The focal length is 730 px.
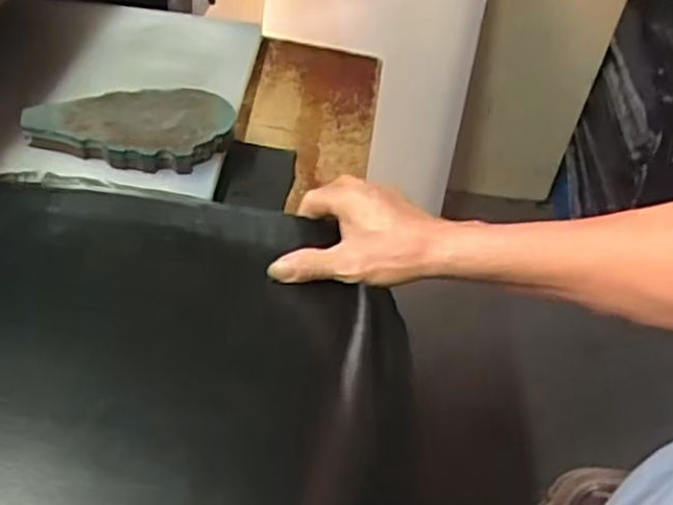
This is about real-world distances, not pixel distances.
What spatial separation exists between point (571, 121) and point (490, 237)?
5.381 feet

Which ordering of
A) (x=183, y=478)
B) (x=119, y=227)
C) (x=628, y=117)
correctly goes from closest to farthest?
1. (x=183, y=478)
2. (x=119, y=227)
3. (x=628, y=117)

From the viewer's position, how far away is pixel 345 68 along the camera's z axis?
84.1cm

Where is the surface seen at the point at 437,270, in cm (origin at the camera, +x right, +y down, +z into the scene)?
(7.2, 1.3, 52.0)

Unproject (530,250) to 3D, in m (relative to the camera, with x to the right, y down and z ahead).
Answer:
(0.135, -0.001, 0.513)

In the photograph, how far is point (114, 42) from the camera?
73.3 centimetres

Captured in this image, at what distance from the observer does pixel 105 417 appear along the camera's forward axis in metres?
0.439

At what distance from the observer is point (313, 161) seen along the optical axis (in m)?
0.717

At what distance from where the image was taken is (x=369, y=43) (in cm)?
163.8

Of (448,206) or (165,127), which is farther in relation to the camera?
(448,206)

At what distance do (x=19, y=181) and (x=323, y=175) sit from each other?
0.902 feet

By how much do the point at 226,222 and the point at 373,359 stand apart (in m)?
0.238

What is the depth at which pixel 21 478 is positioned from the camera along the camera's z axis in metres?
0.398

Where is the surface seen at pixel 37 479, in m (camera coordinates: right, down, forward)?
(-0.167, 0.126, 0.398)

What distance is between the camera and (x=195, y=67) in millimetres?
779

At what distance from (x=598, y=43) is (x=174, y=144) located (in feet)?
5.007

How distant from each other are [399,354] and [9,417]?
16.09 inches

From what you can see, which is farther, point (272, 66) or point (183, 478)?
point (272, 66)

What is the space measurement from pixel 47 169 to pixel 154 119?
0.102m

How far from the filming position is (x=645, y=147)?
1.536 metres

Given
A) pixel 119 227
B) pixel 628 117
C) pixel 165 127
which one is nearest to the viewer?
pixel 119 227

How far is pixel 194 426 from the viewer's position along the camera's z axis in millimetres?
447
